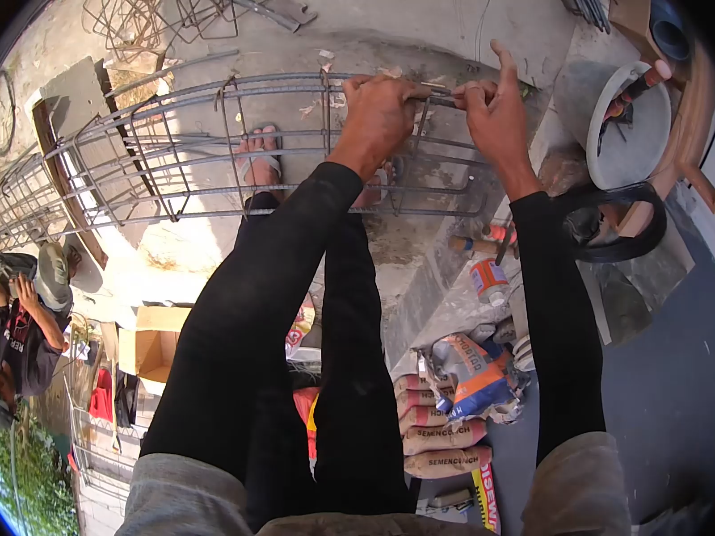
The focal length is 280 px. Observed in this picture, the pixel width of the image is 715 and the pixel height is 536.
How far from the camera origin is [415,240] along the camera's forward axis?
3.069 ft

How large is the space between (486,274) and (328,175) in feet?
1.854

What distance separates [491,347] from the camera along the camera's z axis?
100.2cm

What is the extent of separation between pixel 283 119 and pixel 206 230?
1.584 ft

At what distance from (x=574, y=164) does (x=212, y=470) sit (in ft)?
2.199

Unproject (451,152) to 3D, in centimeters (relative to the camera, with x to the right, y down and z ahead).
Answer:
(24.7, -30.6, 64.8)

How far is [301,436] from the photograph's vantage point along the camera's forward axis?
0.451 m

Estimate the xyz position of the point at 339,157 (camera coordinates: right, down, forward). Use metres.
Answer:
(-0.019, -0.118, 0.276)

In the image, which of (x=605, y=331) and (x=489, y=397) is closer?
(x=605, y=331)

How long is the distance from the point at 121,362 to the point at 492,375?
67.76 inches

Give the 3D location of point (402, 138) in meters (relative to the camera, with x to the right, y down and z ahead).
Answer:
(0.052, -0.151, 0.290)

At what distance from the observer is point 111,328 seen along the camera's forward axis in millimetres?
1182

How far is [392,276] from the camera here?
3.725 feet

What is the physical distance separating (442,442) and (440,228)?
45.50 inches

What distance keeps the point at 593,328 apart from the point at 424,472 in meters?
1.379

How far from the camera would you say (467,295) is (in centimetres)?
84.6

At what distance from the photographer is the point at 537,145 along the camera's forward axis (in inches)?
16.57

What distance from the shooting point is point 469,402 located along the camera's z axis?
86.6 centimetres

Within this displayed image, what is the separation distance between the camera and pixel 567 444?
15.3cm
